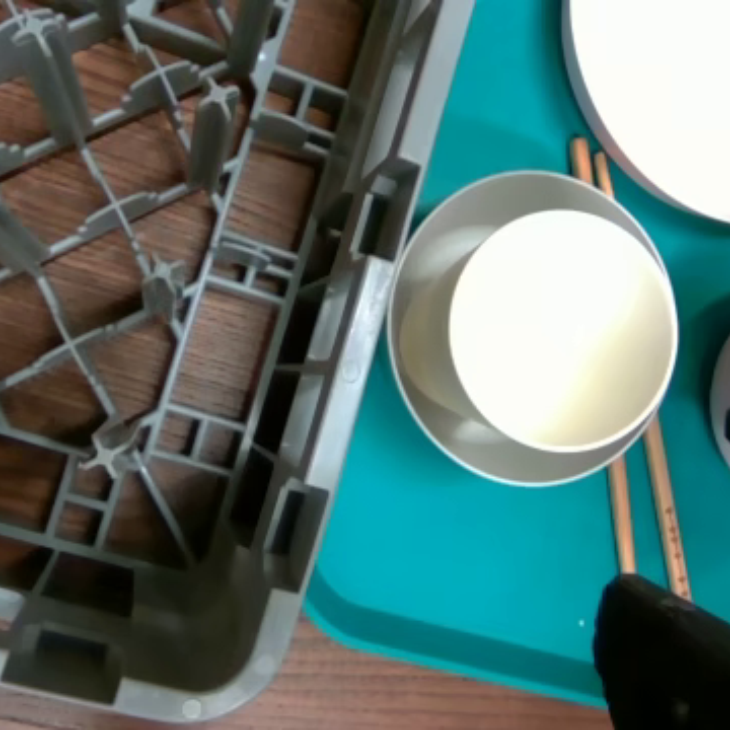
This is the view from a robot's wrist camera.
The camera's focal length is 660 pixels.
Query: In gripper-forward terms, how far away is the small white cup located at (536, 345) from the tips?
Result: 12 cm
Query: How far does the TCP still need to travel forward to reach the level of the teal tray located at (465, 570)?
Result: 15 cm
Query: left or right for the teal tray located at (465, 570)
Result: right
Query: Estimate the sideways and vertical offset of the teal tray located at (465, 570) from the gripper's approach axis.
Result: 8 cm to the right; 14 cm down
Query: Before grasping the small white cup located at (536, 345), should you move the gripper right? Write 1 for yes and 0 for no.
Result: 1
